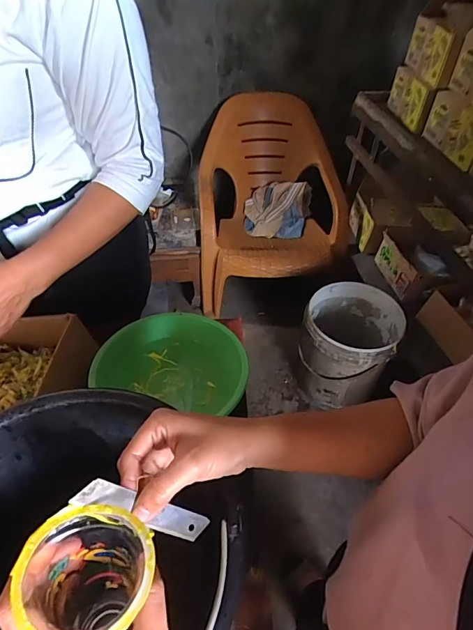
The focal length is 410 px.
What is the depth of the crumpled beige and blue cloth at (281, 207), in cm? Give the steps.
Edges: (243, 210), (309, 210)
True size ≈ 28.3 cm
Apparent size = 309 - 243 = 66 px
Depth = focal length × true size / apparent size = 410 × 28.3 / 66 = 175.8 cm
